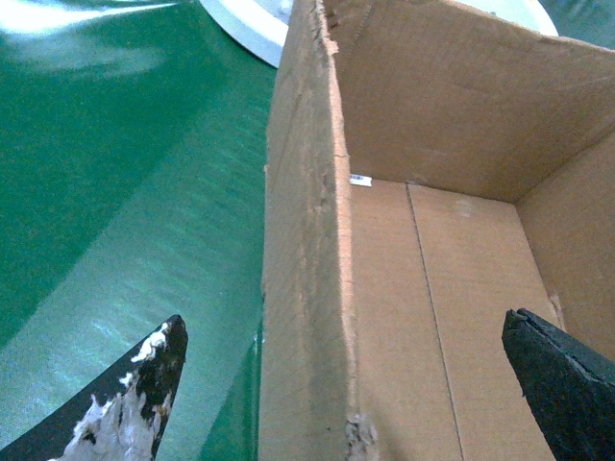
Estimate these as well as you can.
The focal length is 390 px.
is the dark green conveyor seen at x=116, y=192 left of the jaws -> Yes
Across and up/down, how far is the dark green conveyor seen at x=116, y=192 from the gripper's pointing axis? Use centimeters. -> 18.4 cm left / 6.8 cm down
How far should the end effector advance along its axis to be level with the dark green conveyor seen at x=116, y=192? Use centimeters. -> Approx. 24.4 cm
